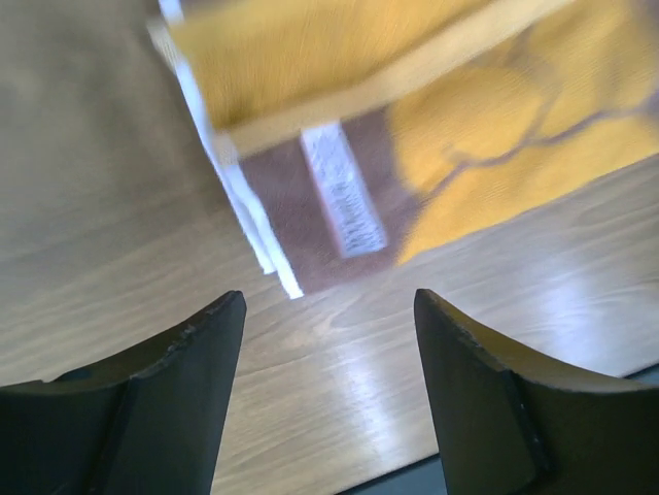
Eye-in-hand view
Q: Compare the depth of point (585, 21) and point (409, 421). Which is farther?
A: Point (409, 421)
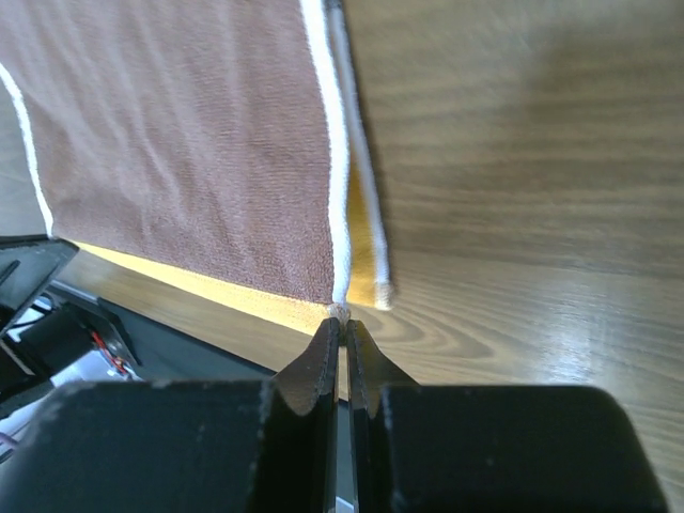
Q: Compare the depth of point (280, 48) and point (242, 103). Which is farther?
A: Point (242, 103)
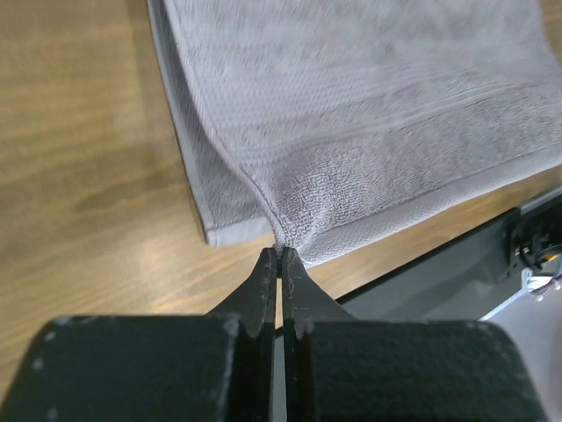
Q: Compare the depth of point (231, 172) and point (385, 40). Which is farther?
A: Point (385, 40)
